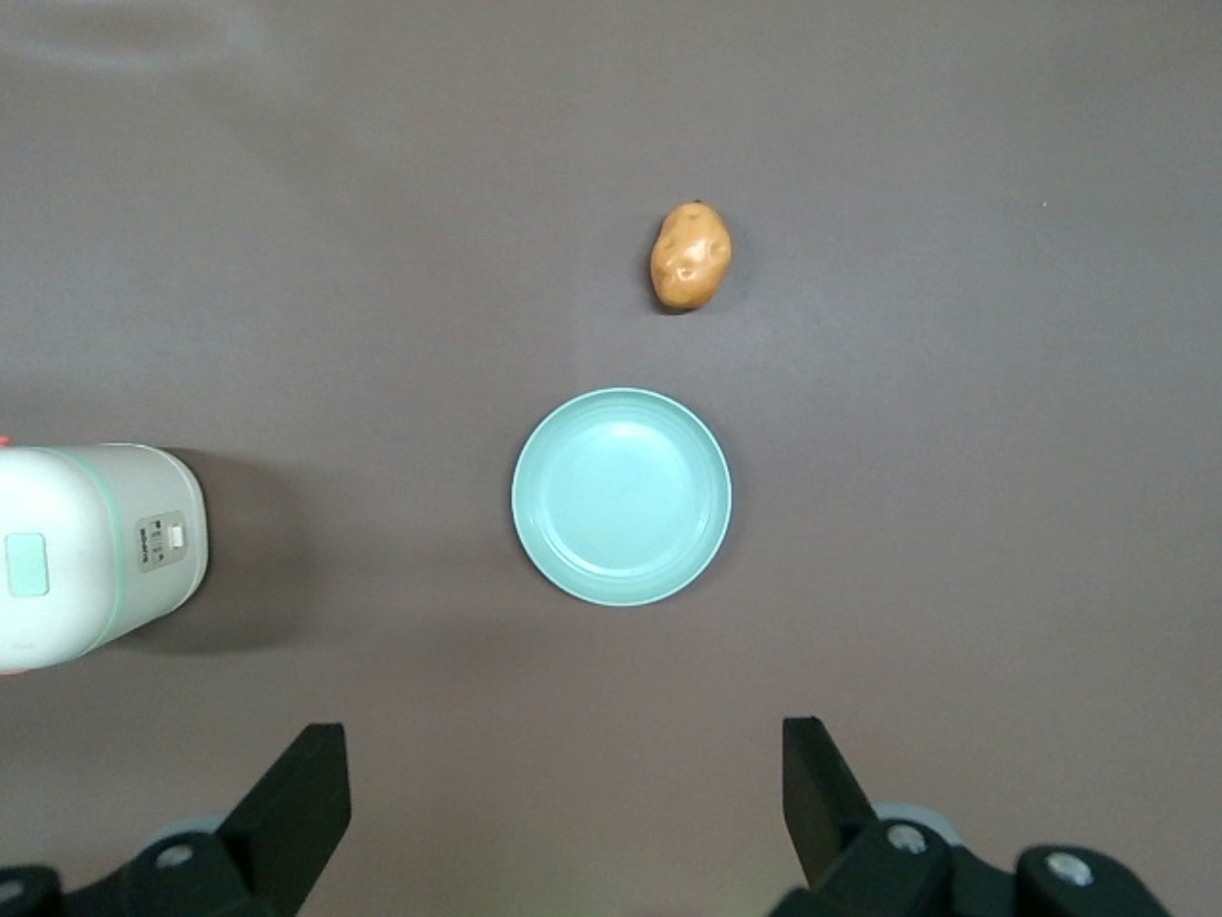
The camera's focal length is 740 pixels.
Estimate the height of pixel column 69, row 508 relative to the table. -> 176 millimetres
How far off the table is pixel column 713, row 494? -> 16 millimetres
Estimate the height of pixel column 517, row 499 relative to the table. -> 24 millimetres
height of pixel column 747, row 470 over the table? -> 0 millimetres
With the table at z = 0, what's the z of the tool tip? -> 536 millimetres
